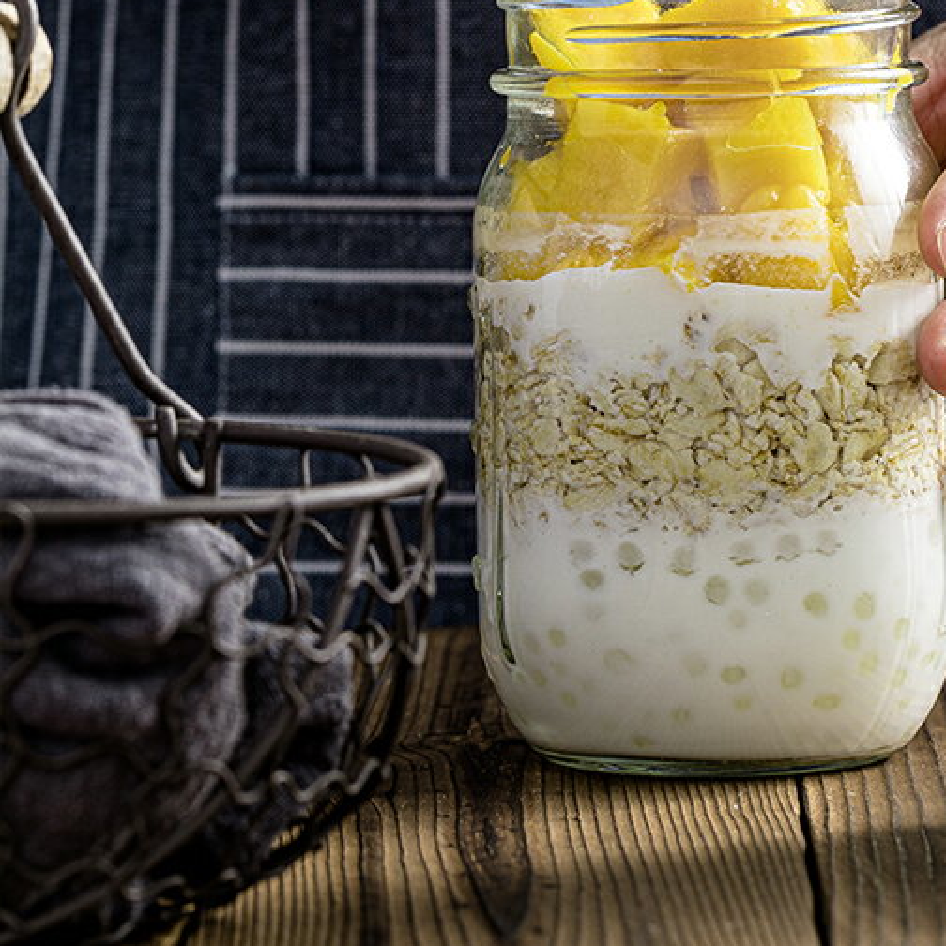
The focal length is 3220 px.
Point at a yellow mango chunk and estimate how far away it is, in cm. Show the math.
Location: (768, 36)
Edges: (659, 30), (862, 40)
Size in the image = √((862 - 659)² + (40 - 30)²) = 203 px
Actual size ≈ 3.0 cm
Depth = focal length × actual size / size in the image = 3220 × 3.0 / 203 = 47.6 cm
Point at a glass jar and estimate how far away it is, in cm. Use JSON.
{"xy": [710, 372], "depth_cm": 46.2}
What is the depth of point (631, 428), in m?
0.46
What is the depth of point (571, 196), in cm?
47.6
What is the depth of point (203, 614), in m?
0.39
